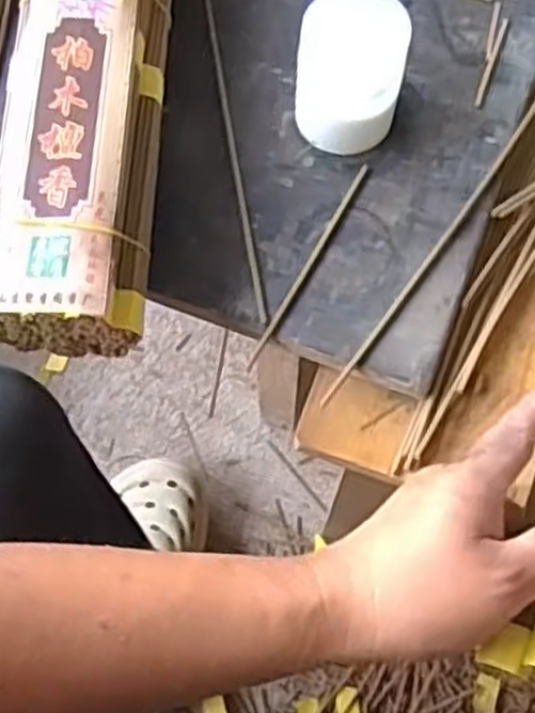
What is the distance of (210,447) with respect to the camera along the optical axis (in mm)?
877

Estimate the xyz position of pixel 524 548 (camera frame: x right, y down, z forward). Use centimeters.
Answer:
(10.4, 7.8, 35.0)

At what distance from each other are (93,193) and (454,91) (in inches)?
8.77

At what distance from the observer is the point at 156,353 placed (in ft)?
3.002

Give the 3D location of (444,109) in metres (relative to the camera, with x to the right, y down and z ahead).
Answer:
(0.099, -0.140, 0.493)

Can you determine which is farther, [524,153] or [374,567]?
[524,153]

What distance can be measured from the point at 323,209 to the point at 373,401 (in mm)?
109

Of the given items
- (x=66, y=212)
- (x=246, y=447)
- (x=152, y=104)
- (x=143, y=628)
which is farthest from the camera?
(x=246, y=447)

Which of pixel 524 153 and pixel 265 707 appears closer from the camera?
pixel 524 153

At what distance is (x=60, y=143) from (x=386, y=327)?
18.9 centimetres

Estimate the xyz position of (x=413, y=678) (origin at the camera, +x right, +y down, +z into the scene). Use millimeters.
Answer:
(135, 300, 795)

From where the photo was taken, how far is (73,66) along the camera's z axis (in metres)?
0.432

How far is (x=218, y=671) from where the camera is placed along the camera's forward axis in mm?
332

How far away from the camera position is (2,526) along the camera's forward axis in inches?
14.89

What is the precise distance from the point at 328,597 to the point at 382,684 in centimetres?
50.5

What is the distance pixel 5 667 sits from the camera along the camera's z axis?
0.303m

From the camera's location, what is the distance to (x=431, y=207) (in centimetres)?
47.3

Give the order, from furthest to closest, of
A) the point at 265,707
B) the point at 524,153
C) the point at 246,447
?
the point at 246,447, the point at 265,707, the point at 524,153

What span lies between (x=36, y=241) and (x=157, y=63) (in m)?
0.133

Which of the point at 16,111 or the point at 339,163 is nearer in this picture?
the point at 16,111

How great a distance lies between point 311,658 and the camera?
1.114 ft

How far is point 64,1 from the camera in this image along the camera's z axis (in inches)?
17.52

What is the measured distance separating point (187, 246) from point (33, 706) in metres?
0.244
